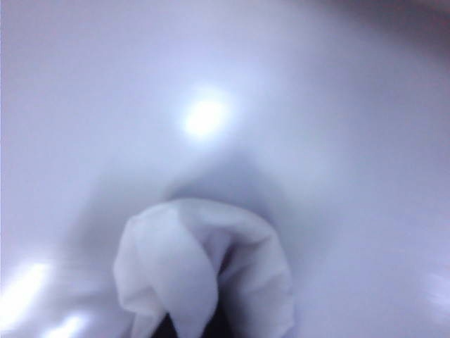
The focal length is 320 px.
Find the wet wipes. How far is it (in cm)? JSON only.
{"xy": [204, 264], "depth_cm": 10.3}
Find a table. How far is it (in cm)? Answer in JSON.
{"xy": [337, 141], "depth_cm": 10.8}
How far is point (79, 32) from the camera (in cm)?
10.9
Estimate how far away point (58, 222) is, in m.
0.115
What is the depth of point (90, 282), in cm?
11.7
